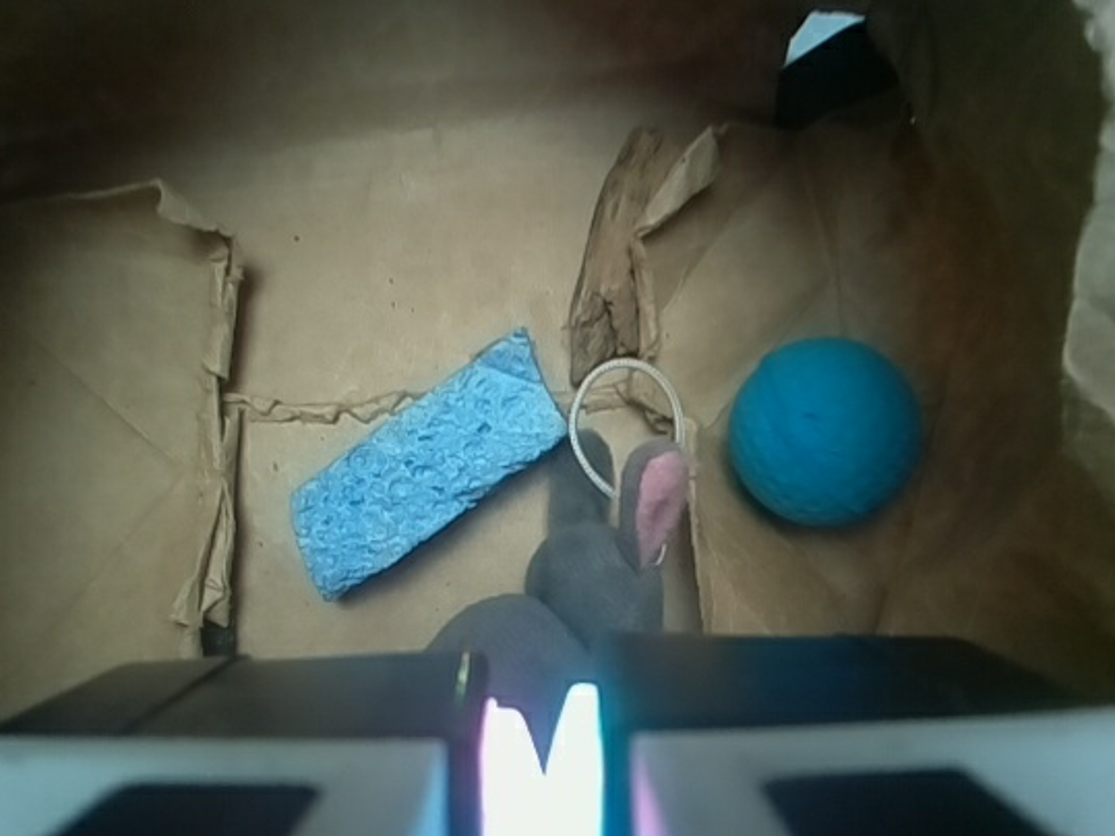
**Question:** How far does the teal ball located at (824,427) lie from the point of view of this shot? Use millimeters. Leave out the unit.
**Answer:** 140

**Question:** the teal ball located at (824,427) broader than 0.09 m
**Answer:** No

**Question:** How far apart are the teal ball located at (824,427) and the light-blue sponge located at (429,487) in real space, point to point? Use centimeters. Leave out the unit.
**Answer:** 8.5

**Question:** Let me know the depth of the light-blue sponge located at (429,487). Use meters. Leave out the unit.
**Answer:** 0.153

